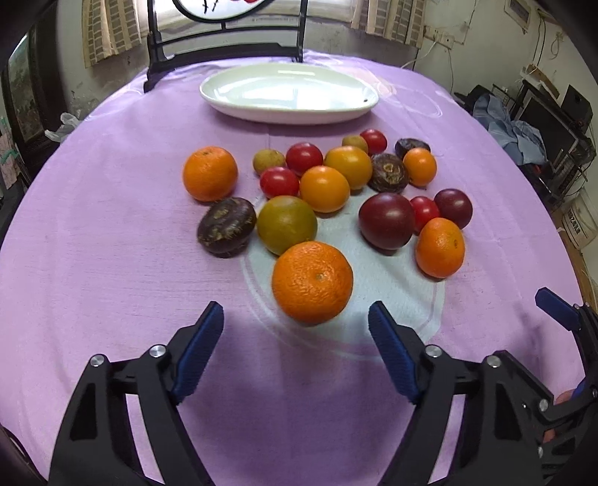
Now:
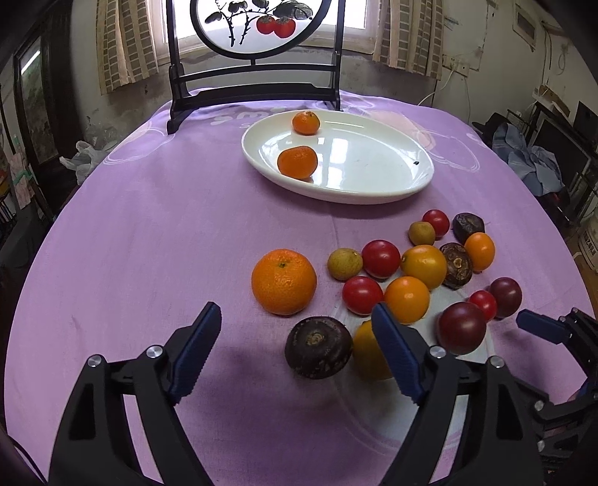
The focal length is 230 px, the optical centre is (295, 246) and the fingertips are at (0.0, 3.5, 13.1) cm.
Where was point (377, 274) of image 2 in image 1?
[297, 170]
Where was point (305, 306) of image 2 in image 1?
[225, 194]
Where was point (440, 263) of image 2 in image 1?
[363, 162]
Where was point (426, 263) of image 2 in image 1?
[347, 160]
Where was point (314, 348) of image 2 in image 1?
[217, 219]
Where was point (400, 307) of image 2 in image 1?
[313, 192]
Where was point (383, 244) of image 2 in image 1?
[307, 145]
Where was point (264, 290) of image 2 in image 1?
[189, 175]
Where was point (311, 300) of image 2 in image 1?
[233, 191]
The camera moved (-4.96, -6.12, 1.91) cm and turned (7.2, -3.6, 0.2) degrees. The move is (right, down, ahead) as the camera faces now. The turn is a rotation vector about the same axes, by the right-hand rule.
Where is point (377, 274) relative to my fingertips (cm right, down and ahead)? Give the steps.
Same point in image 1: (297, 170)
Lens distortion: small
With the camera's turn undone = (297, 170) rotated by (-7.2, 3.6, -0.2) degrees = (311, 201)
Parallax in y = 201 - 274 = -73 px
Pixels from centre = 201 - 246 = -45 px
Depth = (focal length · move down - pixels from centre · move ahead) / parallax = (230 · (-6.12) - (-45) · 1.91) / (-73) = (-1407.6 - (-85.95)) / (-73) = -1321.65 / (-73) = 18.1 cm
Right of the camera ≈ 6.8 cm
Down from the camera ≈ 2.3 cm
Offset = (right, down, depth) - fingertips = (6.8, 2.3, 18.1) - (0.0, 3.5, 13.1) = (6.8, -1.2, 5.0) cm
Between the fingers? no
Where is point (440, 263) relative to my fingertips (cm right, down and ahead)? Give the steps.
Same point in image 1: (363, 162)
Lens distortion: too large to triangulate
Estimated depth ≈ 15.6 cm
Right of the camera ≈ 11.5 cm
Down from the camera ≈ 1.4 cm
Offset = (right, down, depth) - fingertips = (11.5, 1.4, 15.6) - (0.0, 3.5, 13.1) = (11.5, -2.1, 2.5) cm
Between the fingers? no
